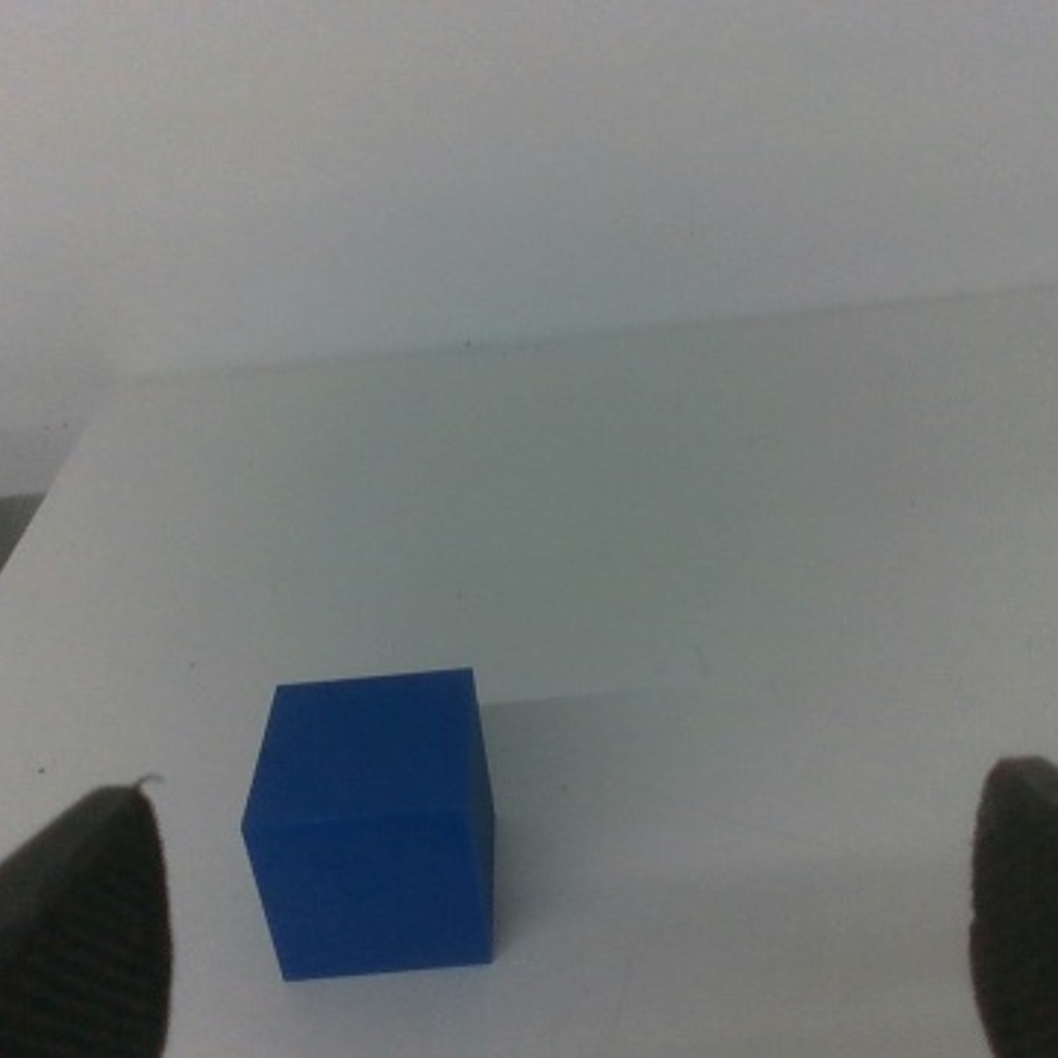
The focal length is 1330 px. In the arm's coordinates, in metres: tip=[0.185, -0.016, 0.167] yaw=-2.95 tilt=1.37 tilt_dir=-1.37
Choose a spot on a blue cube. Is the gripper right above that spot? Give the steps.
Blue cube: pixel (371, 818)
Spot straight below the gripper: below the image
Gap right in the image ~ -0.043 m
Gap up in the image ~ 0.124 m
Image right, in the arm's axes = (cos(yaw), sin(yaw)) = (cos(-2.95), sin(-2.95)) = (-0.982, -0.190)
Image up, in the arm's axes = (-sin(yaw), cos(yaw)) = (0.190, -0.982)
Move = gap right * image right + gap up * image up = -0.043 * (-0.982, -0.190) + 0.124 * (0.190, -0.982) = (0.066, -0.114) m
Target = tip + move = (0.185, -0.016) + (0.066, -0.114) = (0.251, -0.130) m
Length of the move = sqrt(0.066**2 + (-0.114)**2) = 0.132 m
Lined up (within 0.02 m)? 0.132 >= 0.02, so no
